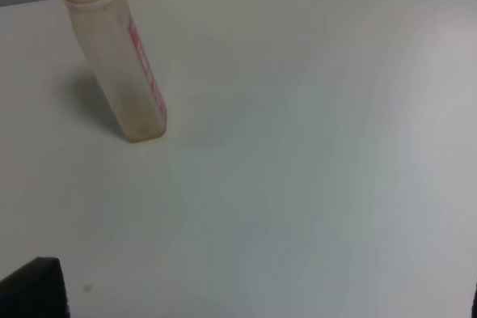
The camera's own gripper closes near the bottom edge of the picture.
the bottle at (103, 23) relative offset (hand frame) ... Left by 10.7 cm, up by 4.5 cm, forward by 24.8 cm.
